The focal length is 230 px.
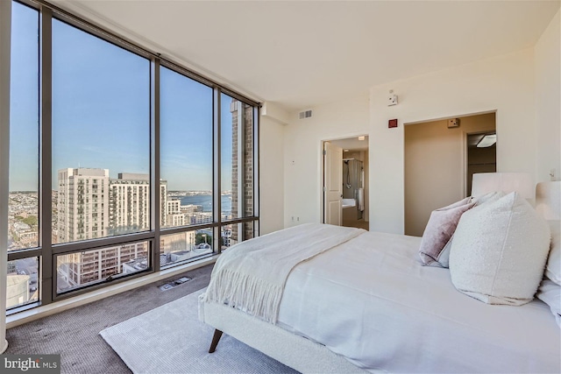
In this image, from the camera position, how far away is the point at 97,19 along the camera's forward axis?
2211 mm

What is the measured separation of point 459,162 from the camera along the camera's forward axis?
3859 millimetres

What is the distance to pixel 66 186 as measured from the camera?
218 centimetres

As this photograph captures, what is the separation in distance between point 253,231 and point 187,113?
7.75ft

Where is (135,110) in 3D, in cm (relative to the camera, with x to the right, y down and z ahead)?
(-172, -91, 269)

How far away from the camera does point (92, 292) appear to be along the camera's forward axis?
228 cm

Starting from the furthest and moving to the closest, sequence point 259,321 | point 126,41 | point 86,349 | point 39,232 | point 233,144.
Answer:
point 233,144 → point 126,41 → point 39,232 → point 86,349 → point 259,321

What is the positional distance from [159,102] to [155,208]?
1.32m

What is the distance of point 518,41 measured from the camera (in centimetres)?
252

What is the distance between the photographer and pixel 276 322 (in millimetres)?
1222

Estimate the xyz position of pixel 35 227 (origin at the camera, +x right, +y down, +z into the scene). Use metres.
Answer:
(-2.17, 0.36, 2.00)

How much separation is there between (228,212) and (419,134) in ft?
12.4

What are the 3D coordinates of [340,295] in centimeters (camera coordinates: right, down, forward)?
(28, 51, 106)

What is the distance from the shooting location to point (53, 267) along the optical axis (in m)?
2.07

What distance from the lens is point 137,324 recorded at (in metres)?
1.82

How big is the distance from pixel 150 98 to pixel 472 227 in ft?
10.9

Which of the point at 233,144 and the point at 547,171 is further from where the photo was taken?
the point at 233,144

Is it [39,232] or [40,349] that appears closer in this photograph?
[40,349]

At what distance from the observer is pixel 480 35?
95.4 inches

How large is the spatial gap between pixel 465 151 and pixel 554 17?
2.02 meters

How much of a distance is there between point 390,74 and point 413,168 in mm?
1878

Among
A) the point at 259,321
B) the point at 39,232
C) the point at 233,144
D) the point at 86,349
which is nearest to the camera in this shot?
the point at 259,321

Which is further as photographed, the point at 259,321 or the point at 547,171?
the point at 547,171
